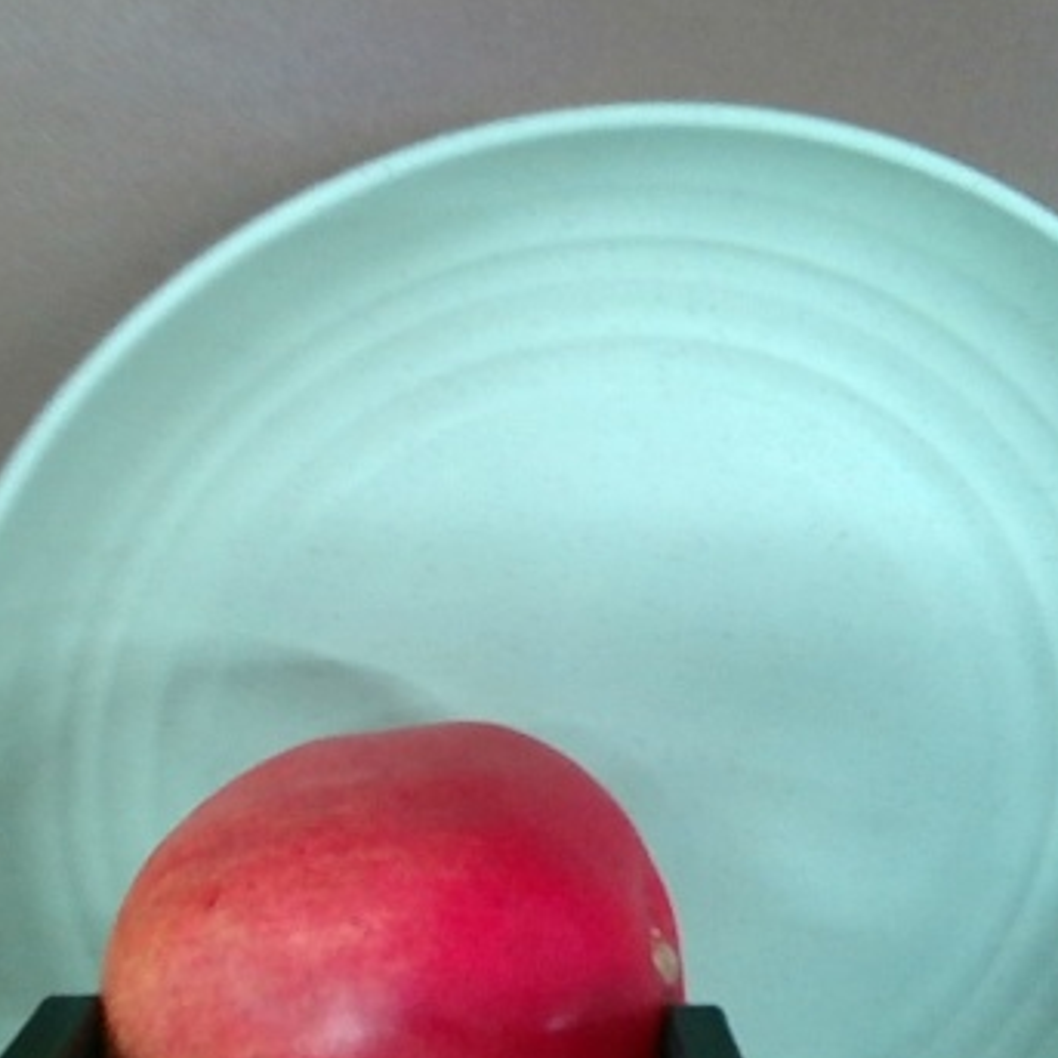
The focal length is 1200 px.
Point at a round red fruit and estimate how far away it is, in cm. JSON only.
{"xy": [393, 1019], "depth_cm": 13.0}
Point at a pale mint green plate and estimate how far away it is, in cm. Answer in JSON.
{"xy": [865, 581], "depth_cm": 20.3}
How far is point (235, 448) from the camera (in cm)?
18.5
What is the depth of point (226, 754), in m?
0.202
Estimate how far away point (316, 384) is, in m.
0.184
